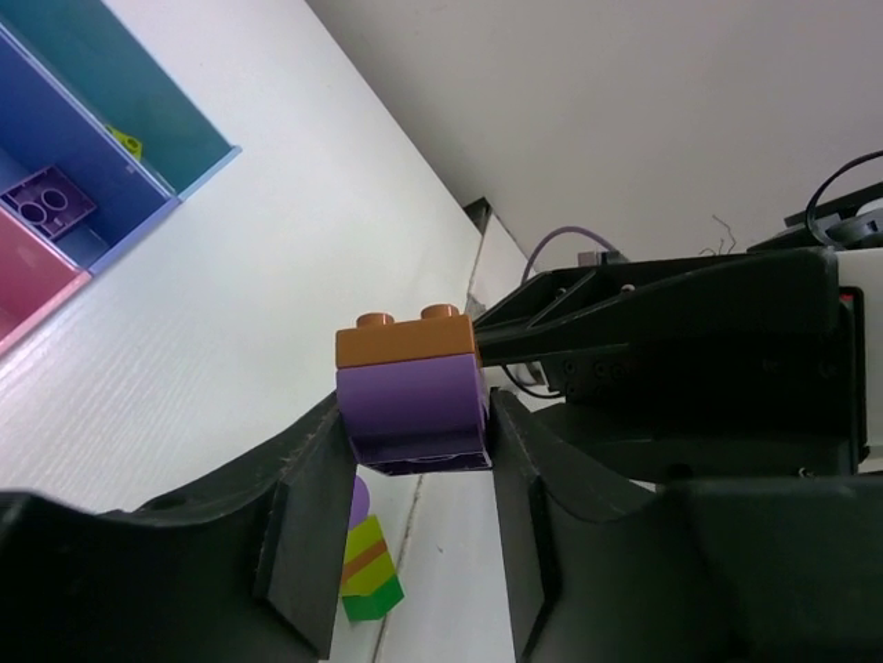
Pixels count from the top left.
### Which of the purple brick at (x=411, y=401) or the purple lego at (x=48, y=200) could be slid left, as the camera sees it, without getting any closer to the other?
the purple lego

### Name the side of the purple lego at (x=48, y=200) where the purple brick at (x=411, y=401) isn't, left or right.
left

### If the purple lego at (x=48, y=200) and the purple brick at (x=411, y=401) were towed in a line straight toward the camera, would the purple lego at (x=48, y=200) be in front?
no

